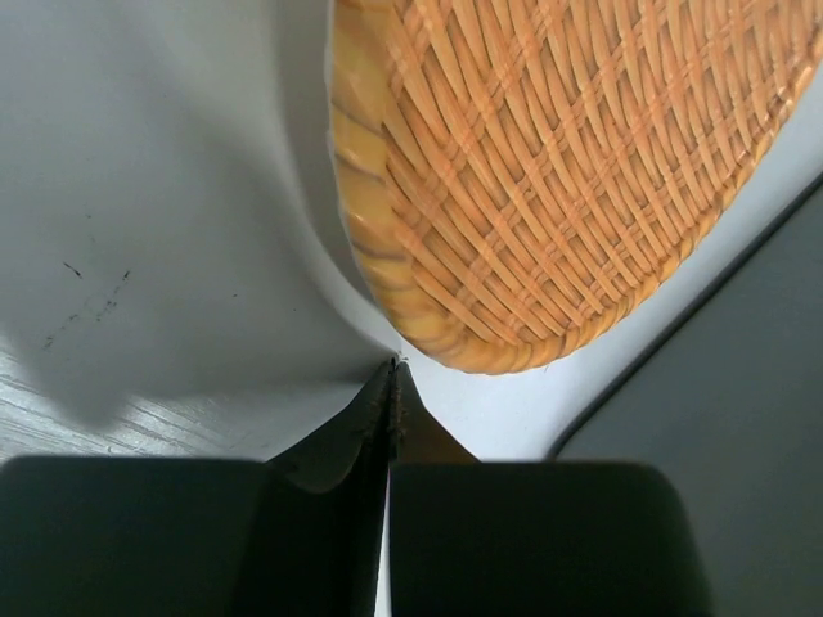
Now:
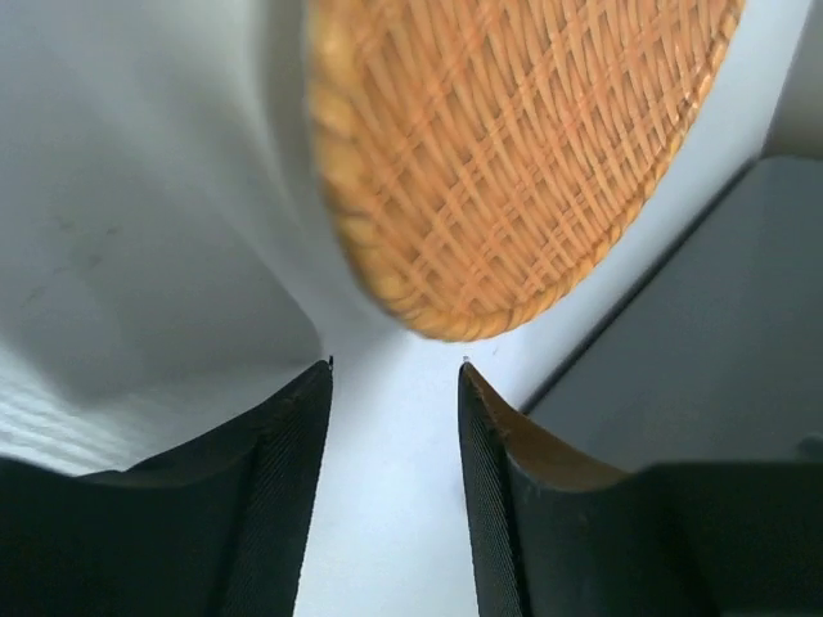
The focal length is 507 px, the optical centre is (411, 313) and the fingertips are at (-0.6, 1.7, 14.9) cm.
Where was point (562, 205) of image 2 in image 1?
[626, 218]
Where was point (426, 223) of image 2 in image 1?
[471, 250]
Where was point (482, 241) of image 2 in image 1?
[533, 264]
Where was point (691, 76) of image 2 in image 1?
[786, 69]
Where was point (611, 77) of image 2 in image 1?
[690, 75]
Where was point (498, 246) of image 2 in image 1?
[551, 268]
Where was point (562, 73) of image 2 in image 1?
[633, 74]
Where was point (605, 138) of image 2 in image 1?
[678, 143]
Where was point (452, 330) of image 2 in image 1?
[498, 363]
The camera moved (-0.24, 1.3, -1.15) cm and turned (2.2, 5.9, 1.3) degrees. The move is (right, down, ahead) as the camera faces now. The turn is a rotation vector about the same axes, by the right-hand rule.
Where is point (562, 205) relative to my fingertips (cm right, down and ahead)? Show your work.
Match in image 1: (626, 218)
Lens distortion: small
Without the rotation = (626, 218) rotated by (-2.2, -5.9, -1.3) degrees = (564, 237)
Shift in y = 237 - 205 = 32 px
Pixels from centre = 237 - 313 = -76 px
Depth = (focal length * move down - pixels from centre * move ahead) / shift = (507 * 1.3 - (-76) * (-1.15)) / 32 = (659.1 - 87.4) / 32 = 571.7 / 32 = 17.9 cm
Right of the camera = (x - centre x) * depth / focal length = (562 - 411) * 17.9 / 507 = 5.3 cm
Down from the camera = (y - centre y) * depth / focal length = (205 - 313) * 17.9 / 507 = -3.8 cm
Offset = (right, down, depth) - fingertips = (5.3, -3.8, 17.9) - (-0.6, 1.7, 14.9) = (5.9, -5.5, 3.0) cm
Is that point where the fingertips would close? no
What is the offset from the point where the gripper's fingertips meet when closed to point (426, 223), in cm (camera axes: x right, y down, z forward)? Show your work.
Match in image 1: (471, 250)
Lens distortion: small
Without the rotation = (471, 250) rotated by (-2.2, -5.9, -1.3) degrees = (417, 269)
Shift in y = 269 - 223 = 46 px
Pixels from centre = 269 - 313 = -44 px
Depth = (focal length * move down - pixels from centre * move ahead) / shift = (507 * 1.3 - (-44) * (-1.15)) / 46 = (659.1 - 50.6) / 46 = 608.5 / 46 = 13.2 cm
Right of the camera = (x - centre x) * depth / focal length = (426 - 411) * 13.2 / 507 = 0.4 cm
Down from the camera = (y - centre y) * depth / focal length = (223 - 313) * 13.2 / 507 = -2.3 cm
Offset = (right, down, depth) - fingertips = (0.4, -2.3, 13.2) - (-0.6, 1.7, 14.9) = (1.0, -4.0, -1.7) cm
Is that point where the fingertips would close? no
